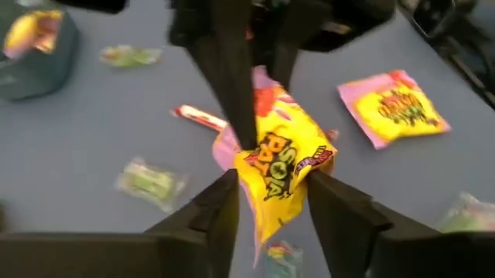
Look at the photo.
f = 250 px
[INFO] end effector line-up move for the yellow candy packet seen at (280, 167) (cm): 0.5 right; 0.3 up
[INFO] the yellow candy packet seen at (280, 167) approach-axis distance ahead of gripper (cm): 1.2
